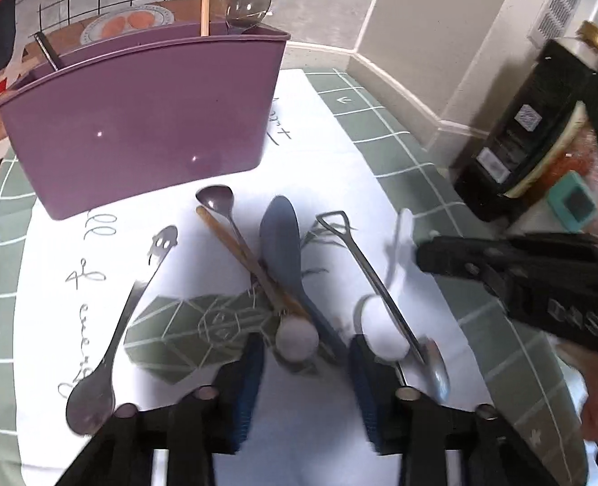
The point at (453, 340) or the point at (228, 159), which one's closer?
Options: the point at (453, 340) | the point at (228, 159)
the point at (453, 340)
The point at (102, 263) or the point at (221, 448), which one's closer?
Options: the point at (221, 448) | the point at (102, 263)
the point at (221, 448)
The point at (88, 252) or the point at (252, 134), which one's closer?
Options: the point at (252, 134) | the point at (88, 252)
the point at (88, 252)
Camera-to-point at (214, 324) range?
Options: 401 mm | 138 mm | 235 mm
138 mm
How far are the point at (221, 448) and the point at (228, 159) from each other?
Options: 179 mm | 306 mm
179 mm
